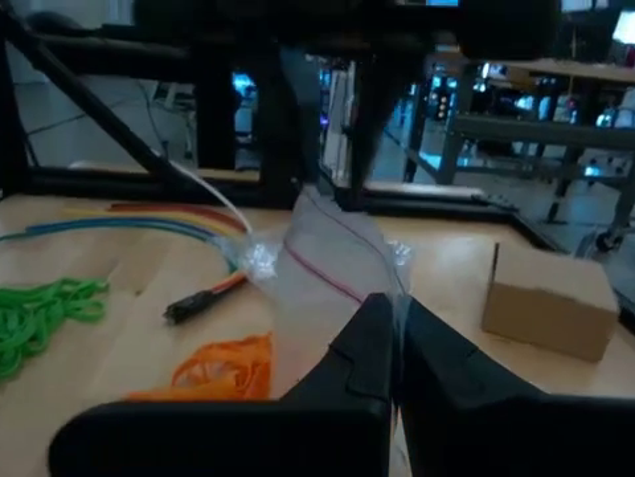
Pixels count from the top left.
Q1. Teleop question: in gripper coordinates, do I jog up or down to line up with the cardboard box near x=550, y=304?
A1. down

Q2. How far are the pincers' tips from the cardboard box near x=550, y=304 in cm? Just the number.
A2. 31.0

